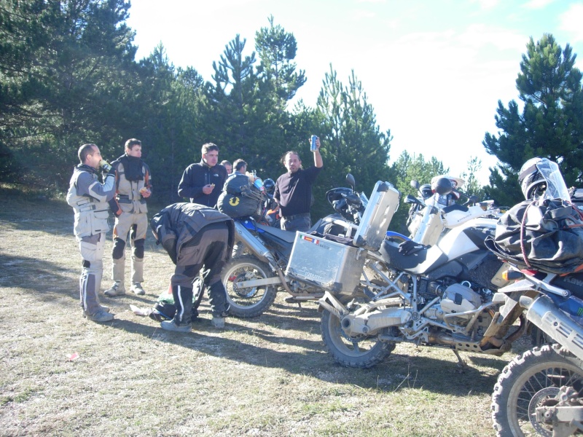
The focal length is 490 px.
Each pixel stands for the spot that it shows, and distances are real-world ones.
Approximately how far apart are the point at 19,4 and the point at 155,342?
16183mm

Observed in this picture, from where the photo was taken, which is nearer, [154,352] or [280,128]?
[154,352]

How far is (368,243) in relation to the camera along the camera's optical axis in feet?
13.1

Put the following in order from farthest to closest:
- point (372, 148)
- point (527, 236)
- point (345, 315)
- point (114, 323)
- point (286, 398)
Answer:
point (372, 148)
point (114, 323)
point (345, 315)
point (286, 398)
point (527, 236)

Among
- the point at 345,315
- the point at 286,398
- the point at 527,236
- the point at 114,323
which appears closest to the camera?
the point at 527,236

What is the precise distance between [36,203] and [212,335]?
48.3 ft

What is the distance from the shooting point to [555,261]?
2.56 metres

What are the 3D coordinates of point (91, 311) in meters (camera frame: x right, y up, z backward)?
(-2.07, -0.96, -5.09)

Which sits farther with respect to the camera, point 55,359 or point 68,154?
point 68,154

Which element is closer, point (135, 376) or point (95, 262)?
point (135, 376)

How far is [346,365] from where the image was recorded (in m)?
4.00

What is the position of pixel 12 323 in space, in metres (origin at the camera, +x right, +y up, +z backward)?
(-2.81, -1.06, -4.95)

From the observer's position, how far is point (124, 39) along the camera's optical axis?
1783 cm

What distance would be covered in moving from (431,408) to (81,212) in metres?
3.88

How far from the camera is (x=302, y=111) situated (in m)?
16.8

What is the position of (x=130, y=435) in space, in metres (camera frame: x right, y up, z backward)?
(-0.94, -1.27, -2.87)

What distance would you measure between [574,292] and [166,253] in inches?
331

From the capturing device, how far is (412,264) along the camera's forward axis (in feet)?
12.4

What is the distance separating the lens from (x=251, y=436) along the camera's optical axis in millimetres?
2875

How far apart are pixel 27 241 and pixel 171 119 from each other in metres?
9.33

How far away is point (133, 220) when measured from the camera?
6441mm

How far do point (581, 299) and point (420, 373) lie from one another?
161 centimetres

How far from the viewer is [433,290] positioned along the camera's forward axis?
3641 mm
